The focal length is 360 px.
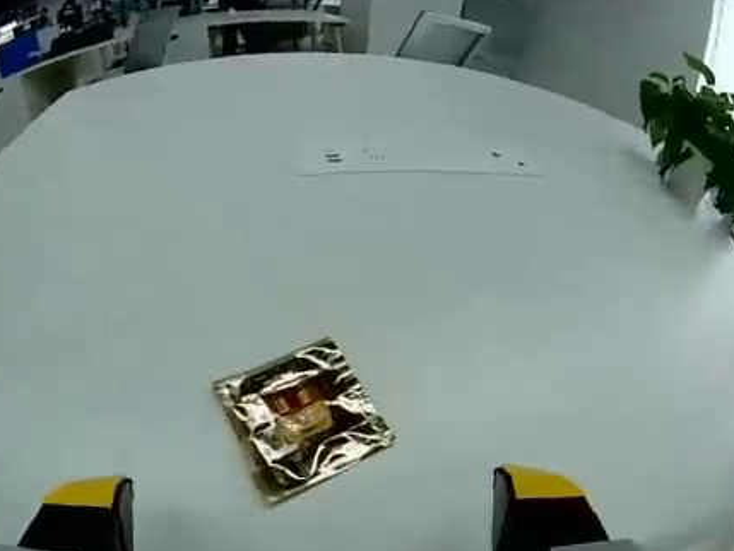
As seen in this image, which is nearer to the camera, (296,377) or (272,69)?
(296,377)

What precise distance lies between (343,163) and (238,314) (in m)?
0.189

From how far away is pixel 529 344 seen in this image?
204mm

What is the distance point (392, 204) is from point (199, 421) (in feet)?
0.692

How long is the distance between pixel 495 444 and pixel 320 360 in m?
0.098

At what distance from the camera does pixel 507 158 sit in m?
0.403

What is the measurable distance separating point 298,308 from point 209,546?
0.429 ft

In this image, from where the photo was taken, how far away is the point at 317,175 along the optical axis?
30.2 centimetres

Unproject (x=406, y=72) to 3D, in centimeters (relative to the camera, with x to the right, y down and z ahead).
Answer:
(9.4, -41.8, 66.3)

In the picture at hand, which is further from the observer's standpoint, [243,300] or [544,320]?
[544,320]

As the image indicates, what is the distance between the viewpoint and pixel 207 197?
262 mm

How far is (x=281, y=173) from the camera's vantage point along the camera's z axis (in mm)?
297

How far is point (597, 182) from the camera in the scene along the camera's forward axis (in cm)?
43.6

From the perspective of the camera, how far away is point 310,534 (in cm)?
11.5

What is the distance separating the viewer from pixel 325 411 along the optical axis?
0.510 feet

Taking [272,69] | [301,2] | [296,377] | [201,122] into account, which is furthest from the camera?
[301,2]

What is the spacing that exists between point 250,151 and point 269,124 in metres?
0.074

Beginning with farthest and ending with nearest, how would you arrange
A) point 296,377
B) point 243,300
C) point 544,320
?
point 544,320 → point 243,300 → point 296,377

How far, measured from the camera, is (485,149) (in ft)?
1.340

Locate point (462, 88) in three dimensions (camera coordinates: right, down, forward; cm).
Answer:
(20.4, -37.7, 64.5)

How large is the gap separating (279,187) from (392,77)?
1.510 ft

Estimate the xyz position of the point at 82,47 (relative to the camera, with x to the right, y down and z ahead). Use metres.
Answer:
(-1.585, -1.450, 1.322)

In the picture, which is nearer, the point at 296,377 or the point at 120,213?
the point at 296,377
